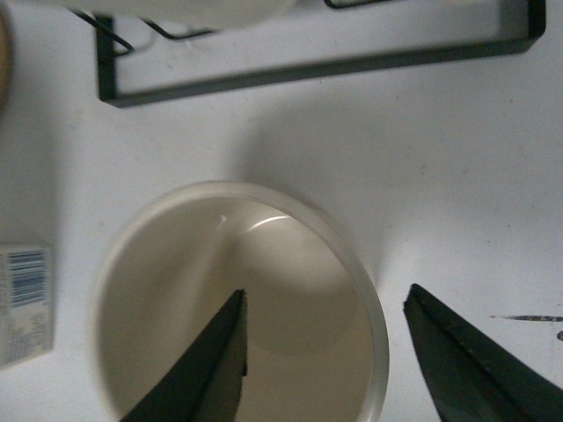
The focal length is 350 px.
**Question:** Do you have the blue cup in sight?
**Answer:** No.

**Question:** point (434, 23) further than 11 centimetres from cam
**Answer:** Yes.

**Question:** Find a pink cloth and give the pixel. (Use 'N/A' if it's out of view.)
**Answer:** N/A

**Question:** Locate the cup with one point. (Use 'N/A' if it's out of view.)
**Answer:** (177, 265)

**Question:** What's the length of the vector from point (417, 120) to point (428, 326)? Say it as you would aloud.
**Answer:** Twelve centimetres.

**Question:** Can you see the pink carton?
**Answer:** No.

